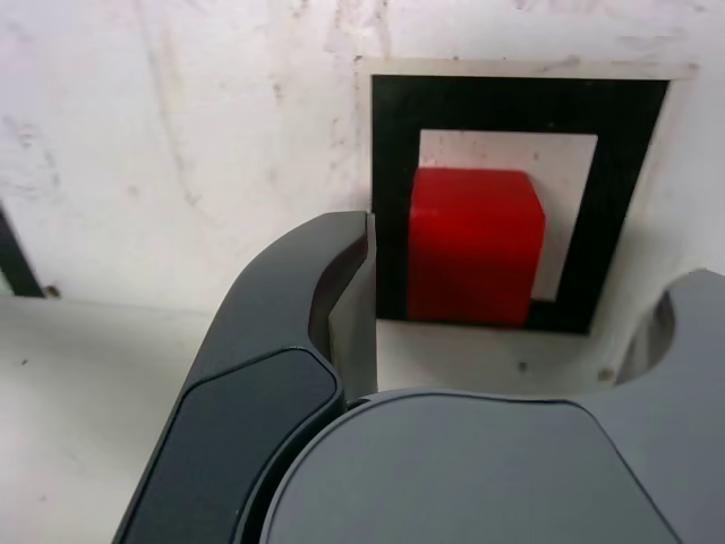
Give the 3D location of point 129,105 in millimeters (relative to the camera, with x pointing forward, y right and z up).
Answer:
(169, -89, 64)

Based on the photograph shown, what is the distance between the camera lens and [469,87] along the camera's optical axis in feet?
0.492

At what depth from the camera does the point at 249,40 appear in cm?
15.1

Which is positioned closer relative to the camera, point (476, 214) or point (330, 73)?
point (476, 214)

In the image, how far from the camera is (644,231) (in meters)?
0.168

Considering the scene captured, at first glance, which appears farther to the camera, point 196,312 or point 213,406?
point 196,312

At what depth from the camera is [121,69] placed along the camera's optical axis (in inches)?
6.39

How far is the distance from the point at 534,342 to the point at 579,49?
122mm

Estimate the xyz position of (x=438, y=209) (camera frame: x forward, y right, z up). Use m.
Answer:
(0.132, 0.024, 0.019)

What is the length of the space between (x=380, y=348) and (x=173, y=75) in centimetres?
14.5

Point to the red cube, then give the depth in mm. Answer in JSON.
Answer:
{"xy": [472, 243], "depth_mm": 129}

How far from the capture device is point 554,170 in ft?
0.528

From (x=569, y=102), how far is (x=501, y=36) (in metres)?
0.032

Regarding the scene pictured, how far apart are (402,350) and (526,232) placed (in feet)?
0.345

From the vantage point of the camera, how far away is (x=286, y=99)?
160mm

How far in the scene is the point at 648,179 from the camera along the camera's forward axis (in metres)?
0.158

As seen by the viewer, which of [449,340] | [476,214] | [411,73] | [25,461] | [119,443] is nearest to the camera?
[476,214]

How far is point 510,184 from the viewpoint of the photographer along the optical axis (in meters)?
0.149
